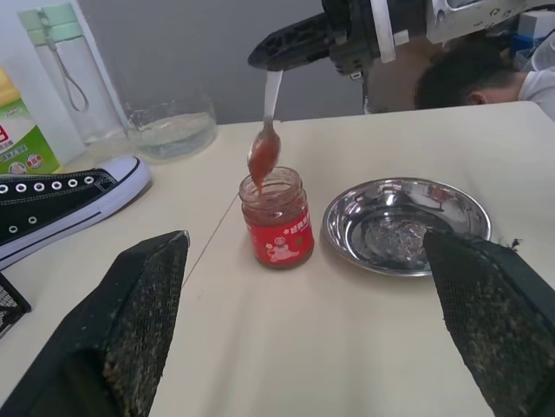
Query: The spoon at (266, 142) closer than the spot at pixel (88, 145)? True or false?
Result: true
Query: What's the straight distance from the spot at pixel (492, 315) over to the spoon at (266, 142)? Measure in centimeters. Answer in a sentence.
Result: The segment joining the spot at pixel (492, 315) and the spoon at (266, 142) has a length of 22.4 cm.
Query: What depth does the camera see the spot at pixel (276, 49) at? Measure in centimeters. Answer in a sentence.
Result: From the lens, the spot at pixel (276, 49) is about 24.7 cm away.
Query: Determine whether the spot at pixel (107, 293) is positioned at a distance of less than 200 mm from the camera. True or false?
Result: true
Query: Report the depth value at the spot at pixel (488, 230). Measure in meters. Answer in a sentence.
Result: The depth of the spot at pixel (488, 230) is 0.274 m.
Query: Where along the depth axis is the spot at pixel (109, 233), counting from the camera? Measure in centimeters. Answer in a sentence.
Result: From where the picture was taken, the spot at pixel (109, 233) is about 42.3 cm away.
